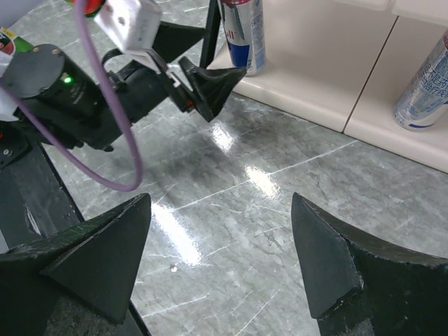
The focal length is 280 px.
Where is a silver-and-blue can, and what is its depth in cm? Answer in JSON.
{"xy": [241, 15], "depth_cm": 31.9}
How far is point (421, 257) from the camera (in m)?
0.065
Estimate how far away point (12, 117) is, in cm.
28.4
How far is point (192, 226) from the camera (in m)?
0.391
